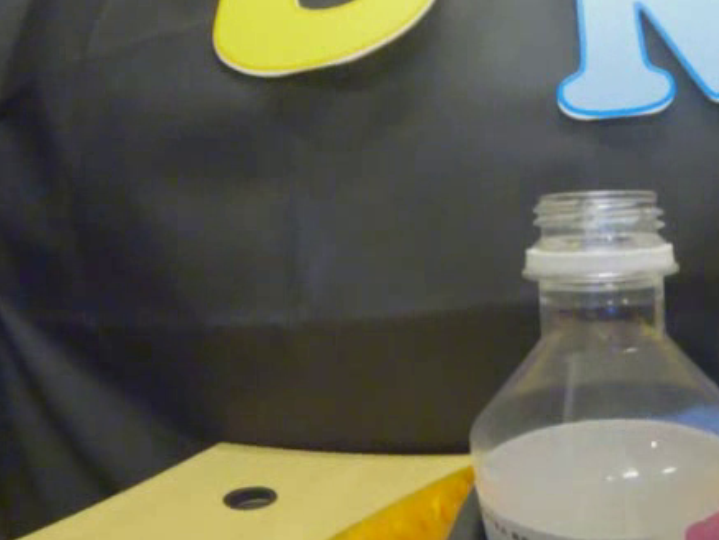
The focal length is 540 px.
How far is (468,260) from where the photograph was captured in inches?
20.42

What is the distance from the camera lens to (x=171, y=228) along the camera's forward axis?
2.135 feet

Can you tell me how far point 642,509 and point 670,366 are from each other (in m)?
0.035

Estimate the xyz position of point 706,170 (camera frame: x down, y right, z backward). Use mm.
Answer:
(-113, 335, -424)

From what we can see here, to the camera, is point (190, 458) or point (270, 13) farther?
point (190, 458)

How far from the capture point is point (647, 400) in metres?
0.089

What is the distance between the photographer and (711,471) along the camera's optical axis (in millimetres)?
80

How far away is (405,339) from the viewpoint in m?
0.555

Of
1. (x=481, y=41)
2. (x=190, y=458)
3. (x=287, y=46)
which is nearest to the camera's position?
(x=481, y=41)

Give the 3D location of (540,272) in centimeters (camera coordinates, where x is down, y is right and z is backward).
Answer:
(0.1, 3.8, -10.6)

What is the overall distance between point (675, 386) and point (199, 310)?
2.027ft

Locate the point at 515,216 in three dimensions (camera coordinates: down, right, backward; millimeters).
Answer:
(-60, 153, -498)

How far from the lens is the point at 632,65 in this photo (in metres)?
0.441

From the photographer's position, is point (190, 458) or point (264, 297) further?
point (190, 458)

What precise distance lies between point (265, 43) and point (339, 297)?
13.91 inches

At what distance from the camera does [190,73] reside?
0.640 metres

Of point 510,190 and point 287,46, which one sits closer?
point 510,190

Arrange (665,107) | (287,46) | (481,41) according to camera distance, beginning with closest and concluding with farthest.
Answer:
(665,107) → (481,41) → (287,46)

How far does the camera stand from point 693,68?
1.371ft

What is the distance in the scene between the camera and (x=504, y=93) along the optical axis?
0.496 m

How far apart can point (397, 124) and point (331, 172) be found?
0.300 feet

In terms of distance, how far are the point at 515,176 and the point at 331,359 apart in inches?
11.93

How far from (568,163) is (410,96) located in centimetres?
18.8
